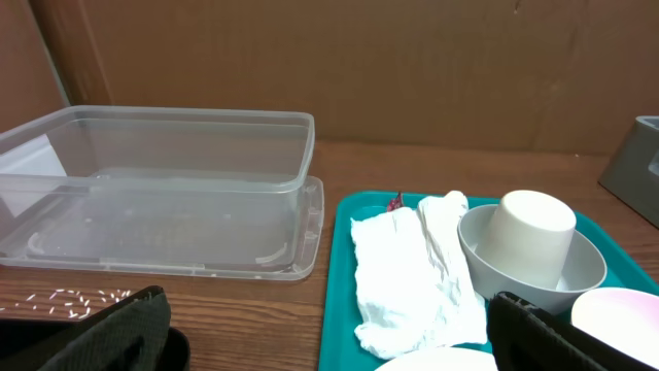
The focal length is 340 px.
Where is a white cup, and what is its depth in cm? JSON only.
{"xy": [522, 247], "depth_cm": 27.0}
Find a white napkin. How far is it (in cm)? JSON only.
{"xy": [422, 307], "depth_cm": 27.5}
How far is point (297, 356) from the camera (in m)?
0.25
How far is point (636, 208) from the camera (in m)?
0.44
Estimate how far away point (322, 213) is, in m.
0.40
